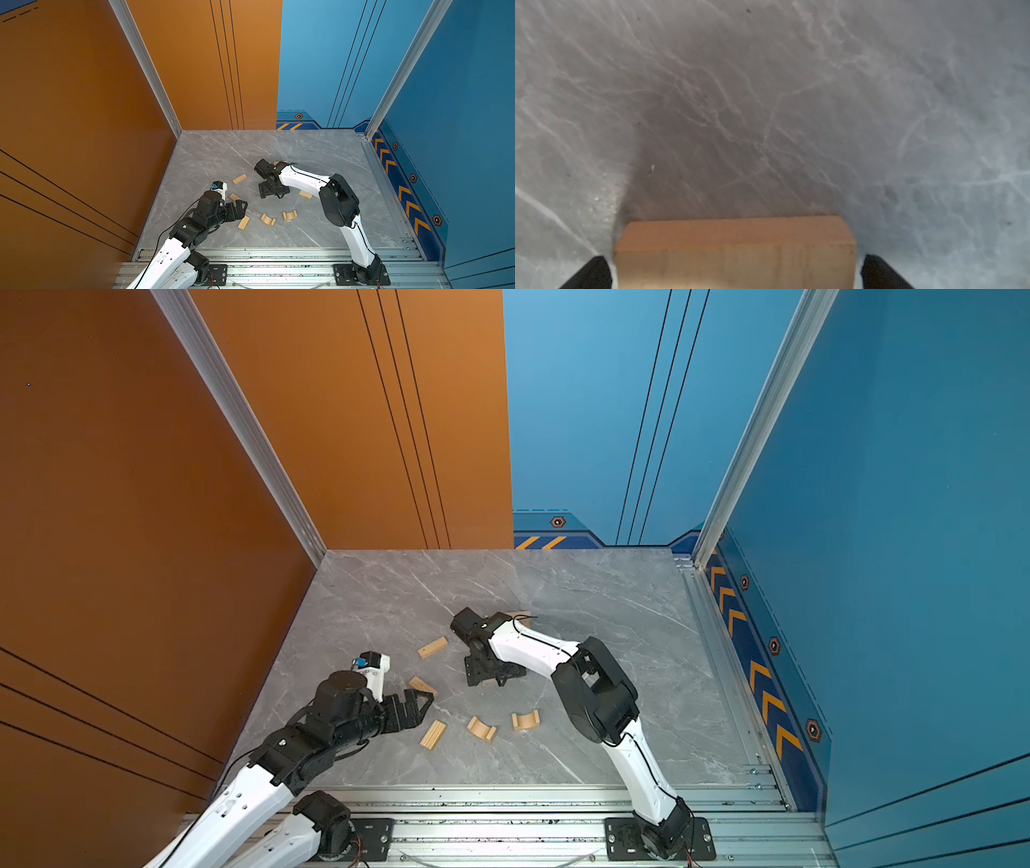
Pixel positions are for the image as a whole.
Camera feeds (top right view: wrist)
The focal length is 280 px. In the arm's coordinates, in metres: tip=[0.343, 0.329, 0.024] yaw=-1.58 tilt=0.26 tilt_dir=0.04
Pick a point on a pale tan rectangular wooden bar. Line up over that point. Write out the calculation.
Pale tan rectangular wooden bar: at (733, 279)
Where the gripper would land: (732, 271)
Error right in the image ≈ 0.001 m
Error up in the image ≈ 0.003 m
Image right, in the arm's axes = (cos(yaw), sin(yaw)) = (cos(-1.58), sin(-1.58)) = (-0.009, -1.000)
Image up, in the arm's axes = (-sin(yaw), cos(yaw)) = (1.000, -0.009)
Move = error right × image right + error up × image up = 0.001 × (-0.009, -1.000) + 0.003 × (1.000, -0.009) = (0.003, -0.001) m
New position = tip + move = (0.343, 0.329) + (0.003, -0.001) = (0.346, 0.328) m
Length of the move = √(0.003² + (-0.001)²) = 0.003 m
Already lined up (within 0.02 m)? 0.003 < 0.02, so yes
